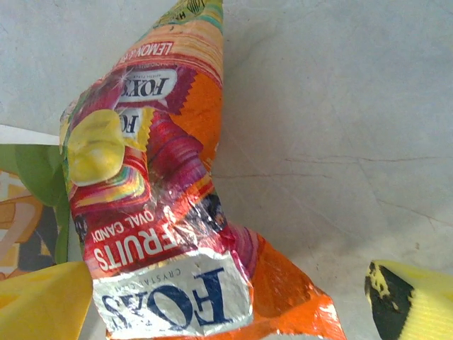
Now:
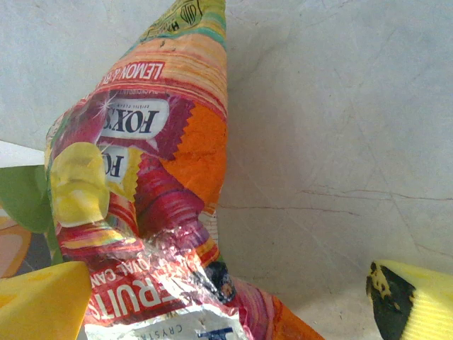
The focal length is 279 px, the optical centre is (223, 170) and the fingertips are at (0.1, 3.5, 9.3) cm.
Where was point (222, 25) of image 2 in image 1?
[220, 14]
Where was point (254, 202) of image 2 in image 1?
[244, 172]
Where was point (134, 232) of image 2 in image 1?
[144, 178]
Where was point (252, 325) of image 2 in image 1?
[240, 249]
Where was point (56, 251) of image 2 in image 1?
[63, 225]
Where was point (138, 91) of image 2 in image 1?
[151, 64]
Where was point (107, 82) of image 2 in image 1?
[124, 61]
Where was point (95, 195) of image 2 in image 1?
[112, 150]
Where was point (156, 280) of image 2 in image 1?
[159, 230]
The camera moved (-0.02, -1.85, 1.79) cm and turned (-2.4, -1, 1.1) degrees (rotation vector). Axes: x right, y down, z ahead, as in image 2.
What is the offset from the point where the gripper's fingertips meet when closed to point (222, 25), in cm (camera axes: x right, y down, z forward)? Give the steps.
Same point in image 1: (220, 14)
Lens distortion: small
Corrected for the turn = (220, 14) rotated by (2.4, 1, -1.1) degrees = (222, -2)
Disparity in y = -2 − 25 = -27 px
Pixels from centre = -2 − 170 = -172 px
Depth = (focal length × move down − pixels from centre × move ahead) / disparity = (279 × (-1.85) − (-172) × 1.79) / (-27) = (-516.15 − (-307.88)) / (-27) = -208.27 / (-27) = 7.7 cm
Right of the camera = (x − centre x) × depth / focal length = (222 − 223) × 7.7 / 279 = 0.0 cm
Down from the camera = (y − centre y) × depth / focal length = (25 − 170) × 7.7 / 279 = -4.0 cm
From the fingertips = (right, down, depth) − fingertips = (0.0, -4.0, 7.7) − (0.1, 3.5, 9.3) = (-0.1, -7.5, -1.6) cm
Is that point where the fingertips would close? no
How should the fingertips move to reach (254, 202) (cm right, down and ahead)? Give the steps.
Same point in image 1: (244, 172)
Lens distortion: small
Corrected for the turn = (244, 172) rotated by (2.4, 1, -1.1) degrees = (249, 160)
Disparity in y = 160 − 202 = -42 px
Pixels from centre = 160 − 170 = -10 px
Depth = (focal length × move down − pixels from centre × move ahead) / disparity = (279 × (-1.85) − (-10) × 1.79) / (-42) = (-516.15 − (-17.9)) / (-42) = -498.25 / (-42) = 11.9 cm
Right of the camera = (x − centre x) × depth / focal length = (254 − 223) × 11.9 / 279 = 1.3 cm
Down from the camera = (y − centre y) × depth / focal length = (202 − 170) × 11.9 / 279 = 1.4 cm
From the fingertips = (right, down, depth) − fingertips = (1.3, 1.4, 11.9) − (0.1, 3.5, 9.3) = (1.2, -2.1, 2.6) cm
Is that point where the fingertips would close? no
